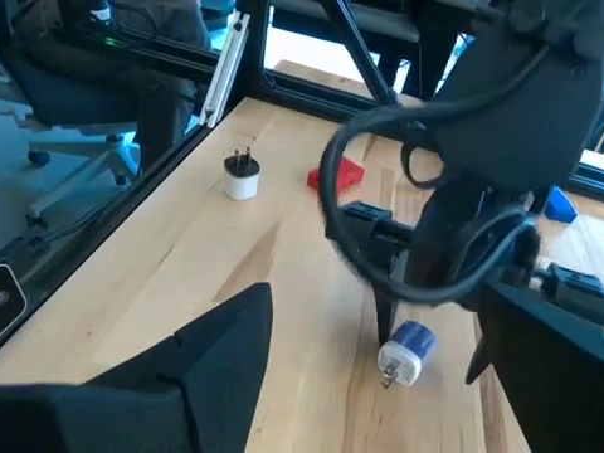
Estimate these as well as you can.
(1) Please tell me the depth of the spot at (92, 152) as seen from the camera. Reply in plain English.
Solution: Relative to the camera, the spot at (92, 152) sits at a depth of 1583 millimeters.
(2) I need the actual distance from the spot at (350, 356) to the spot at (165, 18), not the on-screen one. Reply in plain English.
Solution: The segment joining the spot at (350, 356) and the spot at (165, 18) has a length of 1000 millimeters.
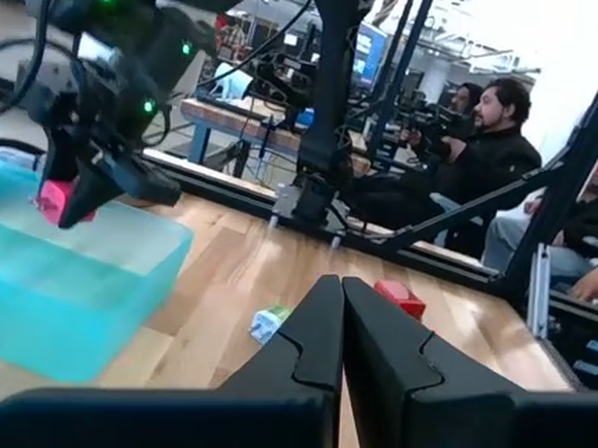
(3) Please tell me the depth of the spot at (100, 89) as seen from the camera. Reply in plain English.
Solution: Relative to the camera, the spot at (100, 89) sits at a depth of 355 millimeters.
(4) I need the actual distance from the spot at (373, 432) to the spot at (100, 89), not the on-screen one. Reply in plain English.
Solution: The segment joining the spot at (373, 432) and the spot at (100, 89) has a length of 356 millimeters.
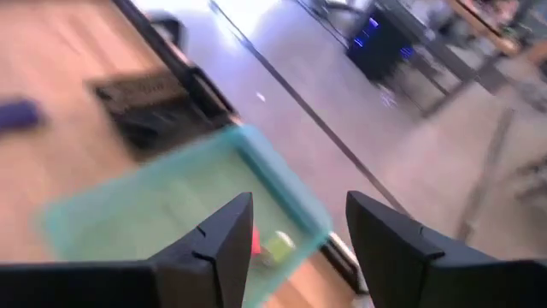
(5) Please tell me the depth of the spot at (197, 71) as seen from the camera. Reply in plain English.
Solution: Relative to the camera, the spot at (197, 71) sits at a depth of 424 millimeters.
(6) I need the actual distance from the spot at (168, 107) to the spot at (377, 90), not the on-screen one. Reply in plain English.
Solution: The segment joining the spot at (168, 107) and the spot at (377, 90) has a length of 2308 millimeters.
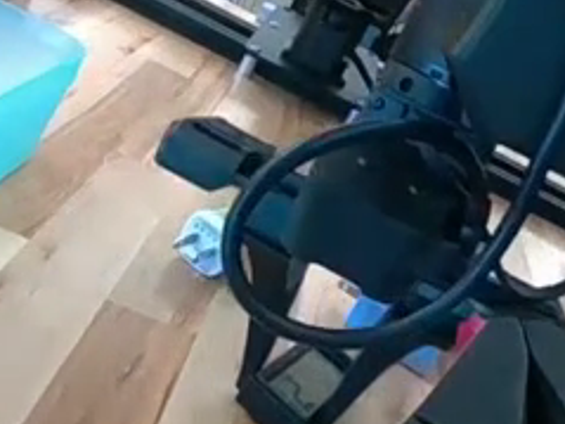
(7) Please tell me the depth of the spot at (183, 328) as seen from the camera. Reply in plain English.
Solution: Relative to the camera, the spot at (183, 328) sits at a depth of 348 millimeters.
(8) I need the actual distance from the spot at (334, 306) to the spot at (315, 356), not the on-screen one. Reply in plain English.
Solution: The segment joining the spot at (334, 306) and the spot at (315, 356) has a length of 64 millimeters.
